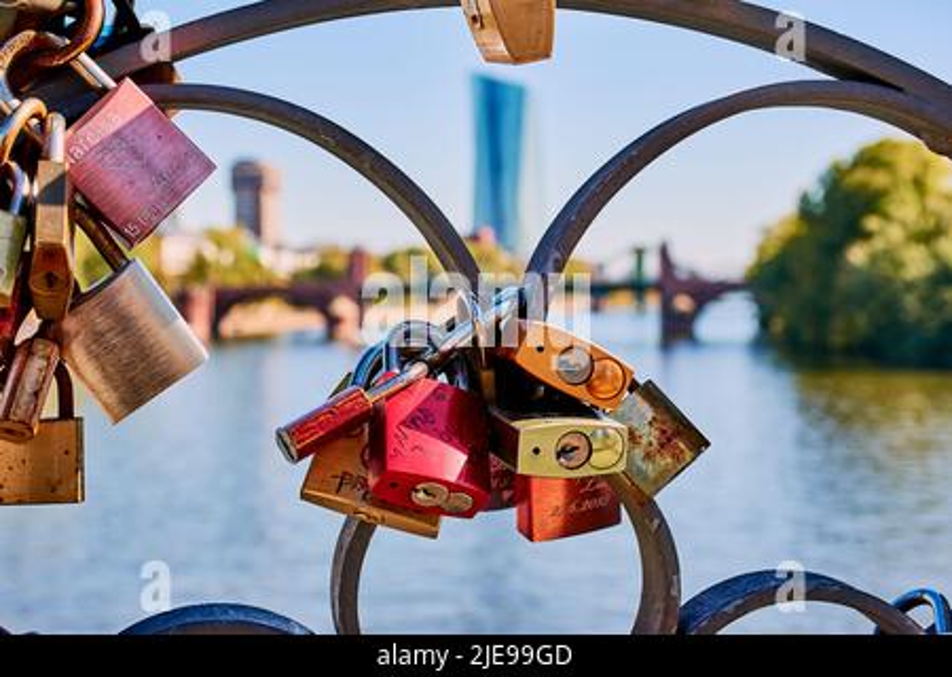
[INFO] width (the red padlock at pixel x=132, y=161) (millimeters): 38
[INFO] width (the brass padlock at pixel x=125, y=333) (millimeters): 38
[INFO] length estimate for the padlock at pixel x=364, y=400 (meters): 0.085
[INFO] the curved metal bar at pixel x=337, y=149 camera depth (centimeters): 64.4
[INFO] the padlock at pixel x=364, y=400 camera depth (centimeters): 60.1
